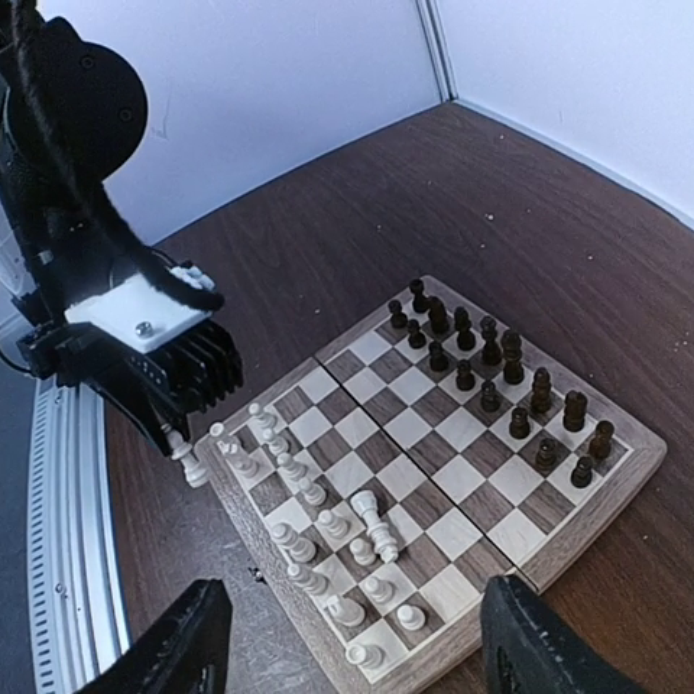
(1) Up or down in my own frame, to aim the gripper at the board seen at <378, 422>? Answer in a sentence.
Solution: To aim directly at the board seen at <378, 422>, the end effector must shift, in its own frame, down.
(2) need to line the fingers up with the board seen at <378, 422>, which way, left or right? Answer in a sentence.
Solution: Relative to the end effector, the board seen at <378, 422> falls on the right.
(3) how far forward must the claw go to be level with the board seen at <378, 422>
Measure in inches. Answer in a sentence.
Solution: In the gripper's forward direction, the gap from the tips to the board seen at <378, 422> measures 10.8 in.
